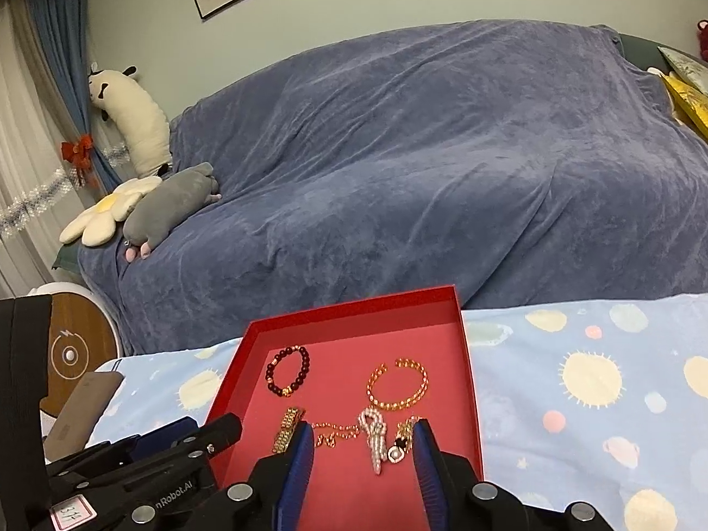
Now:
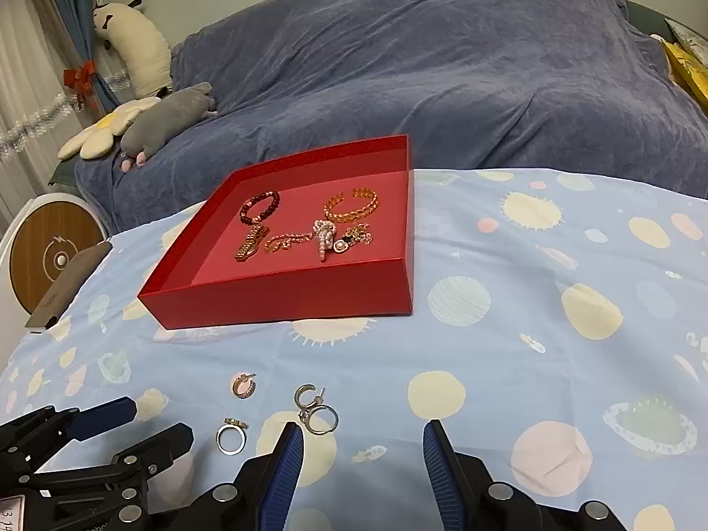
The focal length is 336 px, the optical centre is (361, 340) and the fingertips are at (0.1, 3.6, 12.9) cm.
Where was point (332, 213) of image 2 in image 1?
[378, 400]
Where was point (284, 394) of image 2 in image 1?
out of view
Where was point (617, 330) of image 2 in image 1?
out of view
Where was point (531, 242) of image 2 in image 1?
[598, 441]
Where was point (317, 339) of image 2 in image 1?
out of view
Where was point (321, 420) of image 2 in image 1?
out of view
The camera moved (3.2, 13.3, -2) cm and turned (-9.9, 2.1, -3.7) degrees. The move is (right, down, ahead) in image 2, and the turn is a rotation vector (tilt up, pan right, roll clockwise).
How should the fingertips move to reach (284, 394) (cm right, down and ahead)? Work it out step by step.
In image 1: out of view, so can't triangulate
Depth ≈ 21.7 cm
Right of the camera ≈ -5.1 cm
Down from the camera ≈ 3.6 cm
Offset = (right, down, depth) - fingertips = (-5.1, 3.6, 21.7) - (0.1, 3.6, 12.9) = (-5.2, 0.0, 8.8) cm
Between the fingers? no
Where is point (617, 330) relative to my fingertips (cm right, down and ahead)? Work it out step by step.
In image 1: out of view, so can't triangulate
Depth ≈ 18.0 cm
Right of the camera ≈ 17.5 cm
Down from the camera ≈ -0.7 cm
Offset = (right, down, depth) - fingertips = (17.5, -0.7, 18.0) - (0.1, 3.6, 12.9) = (17.4, -4.3, 5.1) cm
Between the fingers? no
